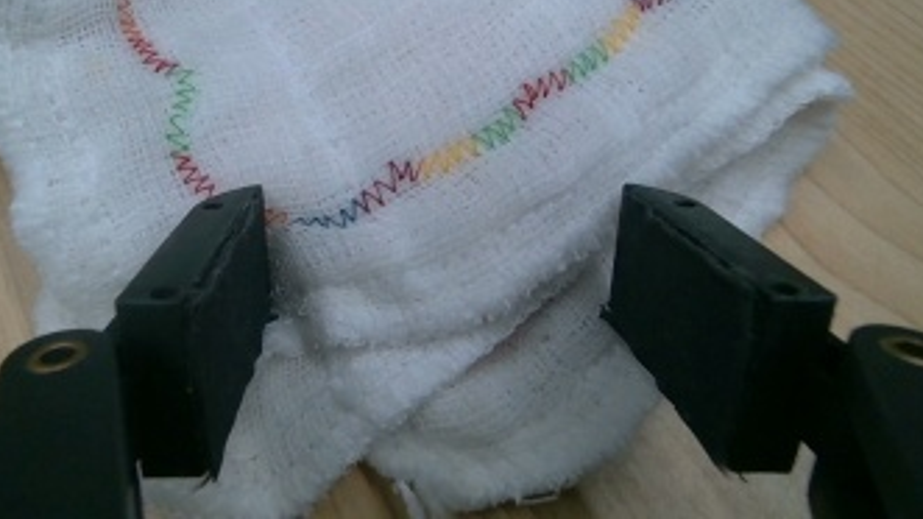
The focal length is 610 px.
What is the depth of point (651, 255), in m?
0.080
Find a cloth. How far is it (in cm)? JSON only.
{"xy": [414, 59], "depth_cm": 9.3}
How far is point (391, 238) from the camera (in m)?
0.084
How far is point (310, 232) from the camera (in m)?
0.085
